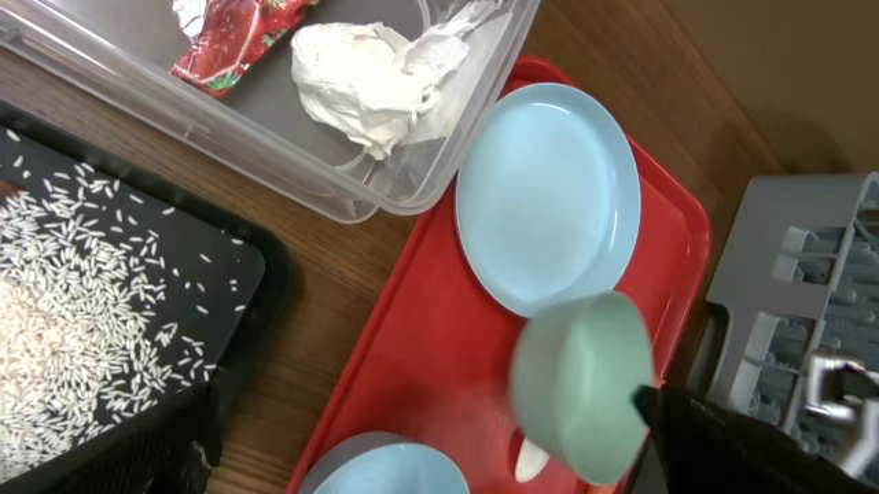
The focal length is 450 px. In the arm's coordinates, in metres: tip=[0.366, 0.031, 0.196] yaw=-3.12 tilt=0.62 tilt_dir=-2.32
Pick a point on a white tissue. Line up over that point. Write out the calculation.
White tissue: pixel (367, 73)
Where the gripper would land: (291, 293)
Offset right in the picture ~ 0.032 m
Offset up in the picture ~ 0.124 m
Picture right, in the arm's axes = (cos(yaw), sin(yaw)) = (cos(-3.12), sin(-3.12)) = (-1.000, -0.022)
Picture up, in the arm's axes = (-sin(yaw), cos(yaw)) = (0.022, -1.000)
Move = offset right * picture right + offset up * picture up = 0.032 * (-1.000, -0.022) + 0.124 * (0.022, -1.000) = (-0.029, -0.125) m
Target = tip + move = (0.366, 0.031) + (-0.029, -0.125) = (0.337, -0.094) m
Length of the move = sqrt((-0.029)**2 + (-0.125)**2) = 0.128 m
Lined up to begin with (within 0.02 m)? 0.128 >= 0.02, so no
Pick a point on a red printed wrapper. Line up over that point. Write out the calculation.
Red printed wrapper: pixel (245, 25)
Where the gripper would land: (291, 293)
Offset right in the picture ~ -0.028 m
Offset up in the picture ~ 0.153 m
Picture right, in the arm's axes = (cos(yaw), sin(yaw)) = (cos(-3.12), sin(-3.12)) = (-1.000, -0.022)
Picture up, in the arm's axes = (-sin(yaw), cos(yaw)) = (0.022, -1.000)
Move = offset right * picture right + offset up * picture up = -0.028 * (-1.000, -0.022) + 0.153 * (0.022, -1.000) = (0.031, -0.152) m
Target = tip + move = (0.366, 0.031) + (0.031, -0.152) = (0.397, -0.121) m
Length of the move = sqrt(0.031**2 + (-0.152)**2) = 0.155 m
Lined up to begin with (within 0.02 m)? 0.155 >= 0.02, so no
